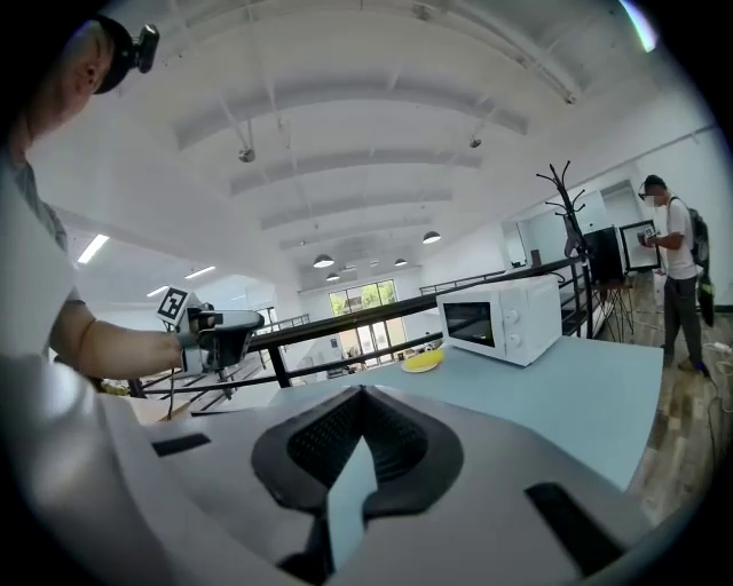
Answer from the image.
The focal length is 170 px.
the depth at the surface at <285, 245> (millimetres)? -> Its depth is about 5052 millimetres.
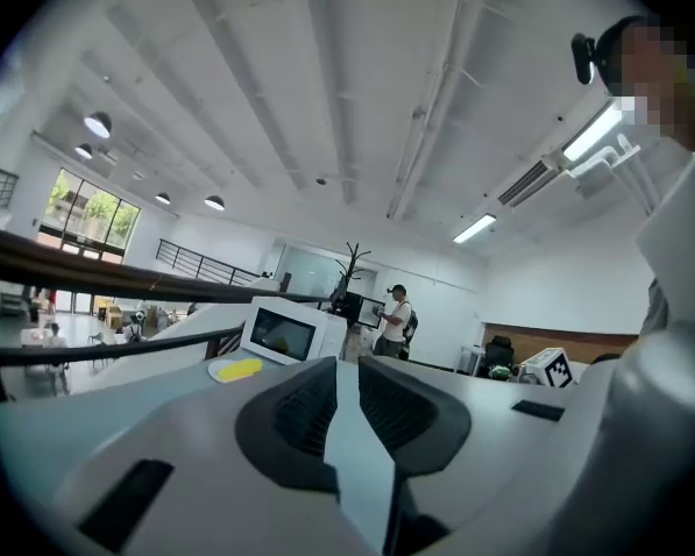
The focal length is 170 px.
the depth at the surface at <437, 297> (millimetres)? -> Its depth is about 4153 millimetres.
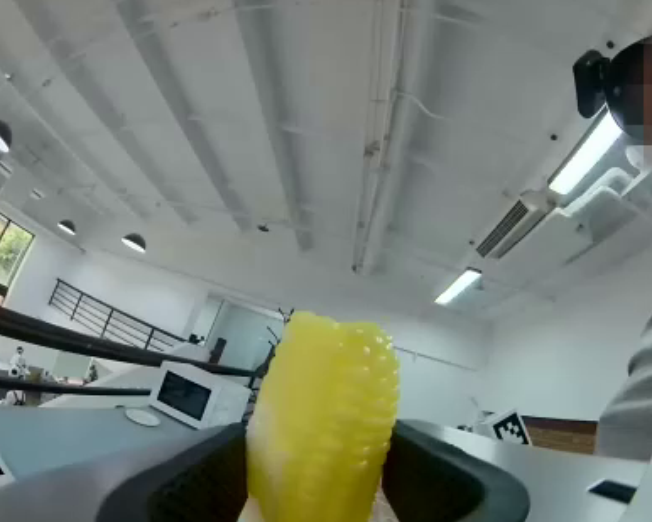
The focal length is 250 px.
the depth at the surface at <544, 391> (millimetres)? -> Its depth is about 2618 millimetres.
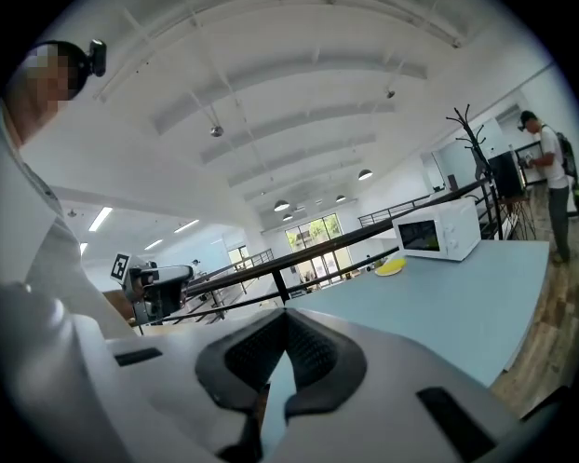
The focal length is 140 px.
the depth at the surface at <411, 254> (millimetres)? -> Its depth is about 687 millimetres.
